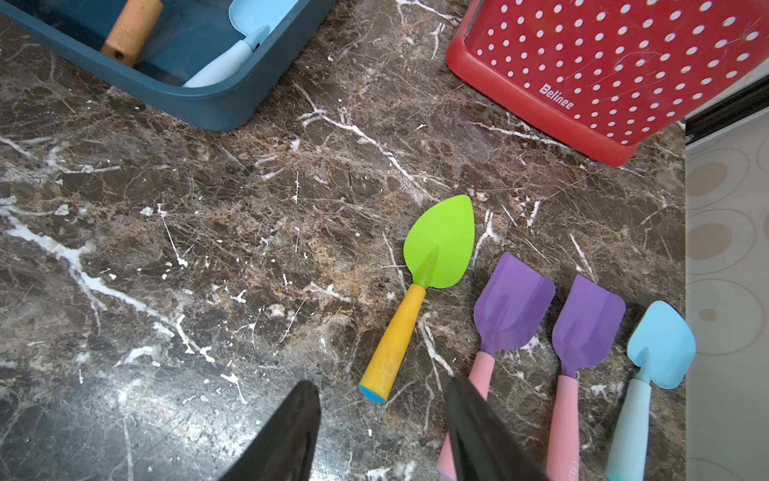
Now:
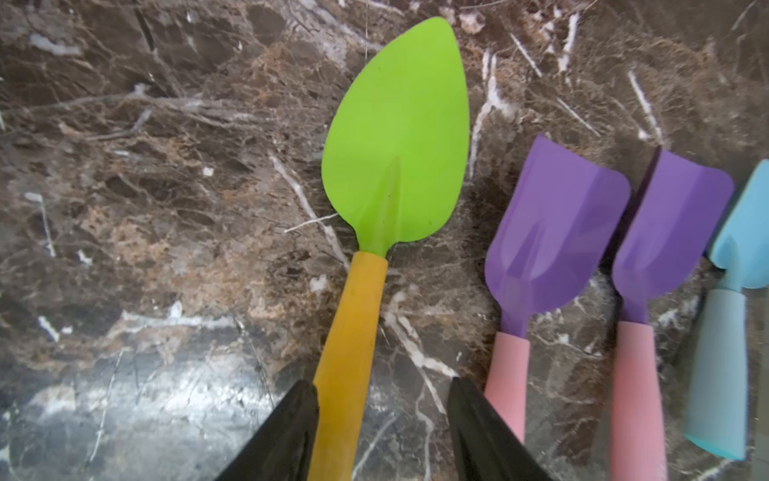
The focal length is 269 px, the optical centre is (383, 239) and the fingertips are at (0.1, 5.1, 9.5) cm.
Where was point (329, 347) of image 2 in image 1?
[389, 329]
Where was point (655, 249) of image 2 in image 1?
[585, 337]
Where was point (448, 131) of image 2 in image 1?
[463, 241]
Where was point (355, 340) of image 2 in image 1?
[402, 330]
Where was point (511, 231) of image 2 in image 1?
[490, 298]
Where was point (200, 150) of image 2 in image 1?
[357, 225]
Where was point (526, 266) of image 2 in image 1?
[499, 320]
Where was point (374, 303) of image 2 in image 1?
[414, 314]
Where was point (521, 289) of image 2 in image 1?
[494, 333]
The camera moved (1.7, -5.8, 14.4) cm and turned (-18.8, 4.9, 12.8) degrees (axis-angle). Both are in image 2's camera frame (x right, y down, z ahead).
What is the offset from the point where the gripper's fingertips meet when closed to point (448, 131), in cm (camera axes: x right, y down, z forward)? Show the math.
Match in image 1: (463, 241)
Lens distortion: small
With the camera's turn undone = (463, 241) rotated by (18.8, -4.9, -12.8) degrees = (431, 135)
Parallax in x = 431 − 448 = -17 px
Pixels from centre = 431 − 383 = 48 px
Depth = (focal length × move right − pixels from centre × move ahead) / parallax = (269 × 1.7 − 48 × 14.4) / (-17) = (457.3 − 691.2) / (-17) = -233.9 / (-17) = 13.8 cm
Right of the camera ≈ 3.4 cm
Down from the camera ≈ -5.2 cm
From the fingertips = (right, down, depth) − fingertips = (3.4, -5.2, 13.8) − (0.1, 5.1, 9.5) = (3.3, -10.3, 4.3) cm
Between the fingers? no
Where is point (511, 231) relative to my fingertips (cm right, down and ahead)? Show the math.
Match in image 1: (490, 298)
Lens distortion: small
With the camera's turn undone = (490, 298) rotated by (18.8, -4.9, -12.8) degrees = (464, 187)
Parallax in x = 464 − 511 = -47 px
Pixels from centre = 464 − 383 = 81 px
Depth = (focal length × move right − pixels from centre × move ahead) / parallax = (269 × 1.7 − 81 × 14.4) / (-47) = (457.3 − 1166.4) / (-47) = -709.1 / (-47) = 15.1 cm
Right of the camera = (x − centre x) × depth / focal length = (511 − 383) × 15.1 / 269 = 7.2 cm
Down from the camera = (y − centre y) × depth / focal length = (231 − 239) × 15.1 / 269 = -0.4 cm
From the fingertips = (right, down, depth) − fingertips = (7.2, -0.4, 15.1) − (0.1, 5.1, 9.5) = (7.1, -5.5, 5.6) cm
Between the fingers? no
